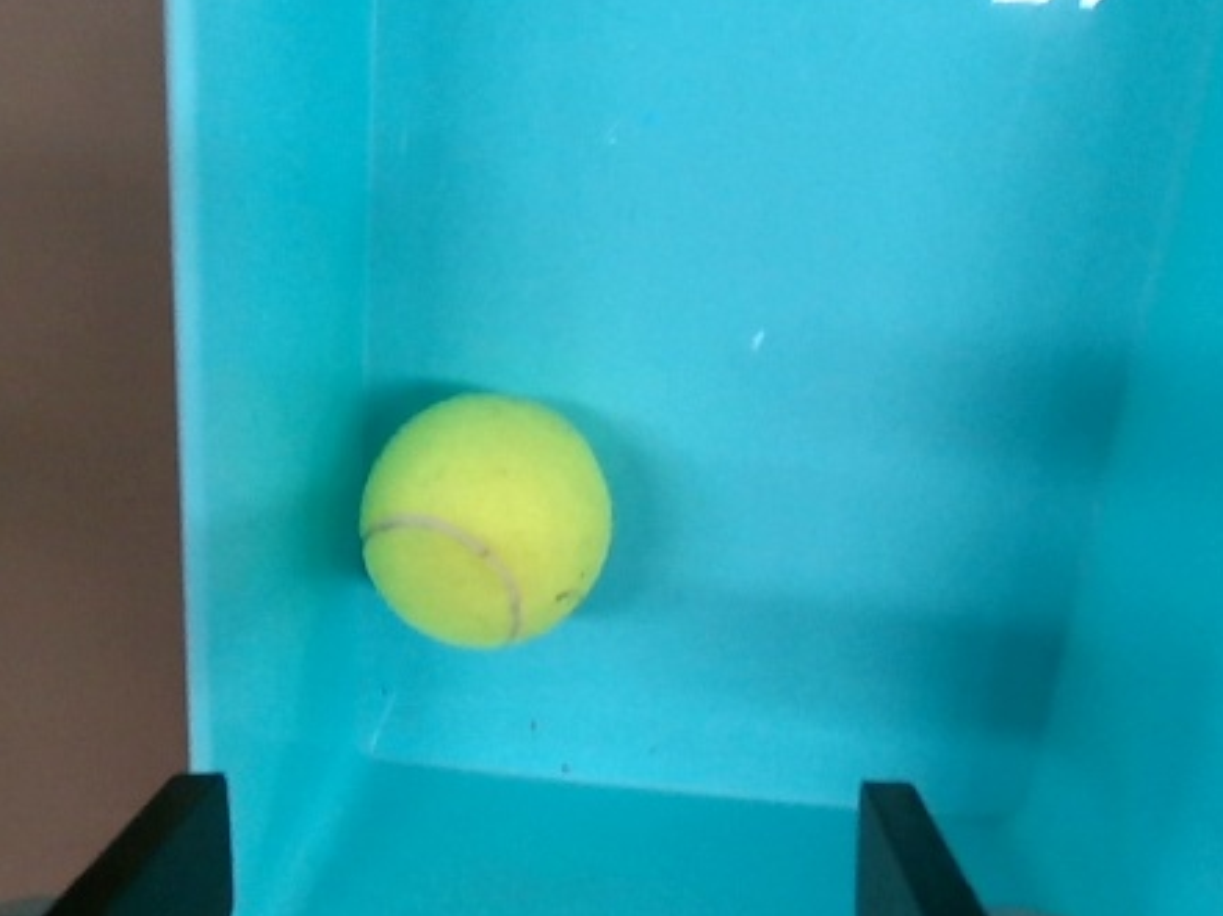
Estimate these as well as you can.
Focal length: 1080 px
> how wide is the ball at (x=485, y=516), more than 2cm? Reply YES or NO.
YES.
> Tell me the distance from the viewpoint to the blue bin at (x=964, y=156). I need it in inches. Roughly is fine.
10in.
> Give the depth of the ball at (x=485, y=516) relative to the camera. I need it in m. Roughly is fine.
0.24m.
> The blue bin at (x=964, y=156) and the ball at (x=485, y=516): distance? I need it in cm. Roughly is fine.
14cm.
